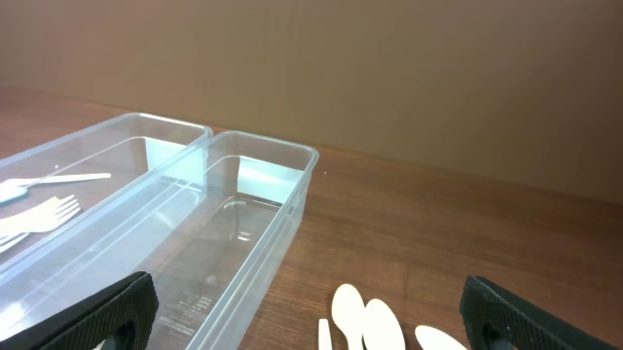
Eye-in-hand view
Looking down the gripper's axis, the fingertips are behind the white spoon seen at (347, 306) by 0.152 metres.
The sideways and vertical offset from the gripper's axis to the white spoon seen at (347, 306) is 0.036 metres to the right and 0.172 metres down.
